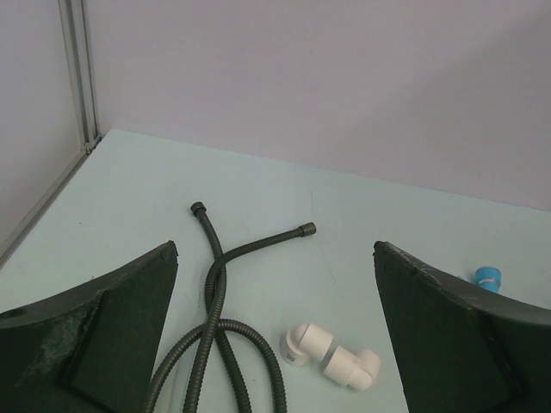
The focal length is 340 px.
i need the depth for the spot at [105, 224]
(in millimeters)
495 mm
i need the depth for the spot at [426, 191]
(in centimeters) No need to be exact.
80 cm
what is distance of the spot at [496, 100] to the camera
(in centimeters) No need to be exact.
67 cm
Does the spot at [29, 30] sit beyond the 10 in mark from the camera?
Yep
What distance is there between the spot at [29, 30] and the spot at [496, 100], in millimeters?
817 mm
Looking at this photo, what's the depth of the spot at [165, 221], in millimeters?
529 mm
